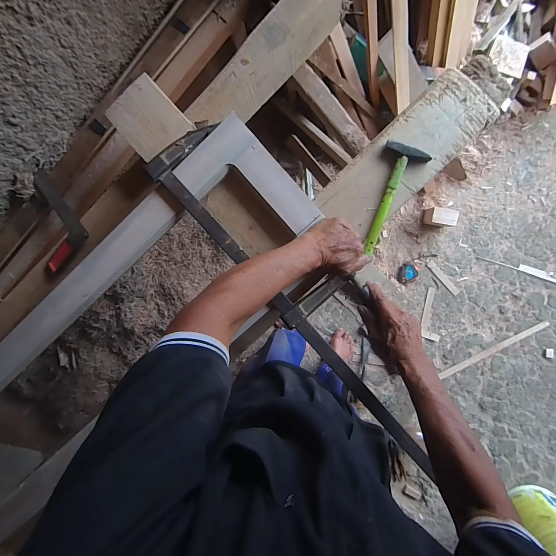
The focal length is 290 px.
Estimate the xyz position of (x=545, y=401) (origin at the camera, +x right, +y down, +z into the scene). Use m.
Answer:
(1.118, 0.516, 1.224)

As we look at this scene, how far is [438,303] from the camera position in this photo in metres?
1.257

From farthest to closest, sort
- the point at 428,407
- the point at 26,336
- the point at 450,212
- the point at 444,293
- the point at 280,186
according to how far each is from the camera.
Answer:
the point at 444,293 → the point at 450,212 → the point at 26,336 → the point at 280,186 → the point at 428,407

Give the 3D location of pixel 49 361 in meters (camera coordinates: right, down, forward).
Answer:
(-0.924, 0.338, 1.183)

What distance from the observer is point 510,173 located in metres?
1.190

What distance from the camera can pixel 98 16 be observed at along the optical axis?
62.2 cm

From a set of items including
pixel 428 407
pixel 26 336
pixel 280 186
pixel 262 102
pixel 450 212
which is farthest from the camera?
pixel 450 212

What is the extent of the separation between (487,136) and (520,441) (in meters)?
1.273

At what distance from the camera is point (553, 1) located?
1079mm

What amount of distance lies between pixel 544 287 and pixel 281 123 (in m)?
1.264

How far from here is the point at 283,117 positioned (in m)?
1.114

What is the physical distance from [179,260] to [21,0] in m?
0.778

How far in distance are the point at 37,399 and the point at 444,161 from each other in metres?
1.712

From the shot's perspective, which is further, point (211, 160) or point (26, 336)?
point (26, 336)

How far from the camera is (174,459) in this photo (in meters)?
0.218

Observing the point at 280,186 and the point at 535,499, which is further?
the point at 535,499

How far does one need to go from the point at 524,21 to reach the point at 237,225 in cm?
147.9

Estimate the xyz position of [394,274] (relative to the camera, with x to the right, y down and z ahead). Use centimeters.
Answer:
(49.8, -1.3, 125.2)

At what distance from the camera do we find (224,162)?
53.4 centimetres

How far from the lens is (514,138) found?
46.36 inches

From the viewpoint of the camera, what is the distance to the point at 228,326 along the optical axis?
0.346m

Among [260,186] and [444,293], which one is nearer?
[260,186]

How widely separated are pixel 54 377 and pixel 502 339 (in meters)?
1.890
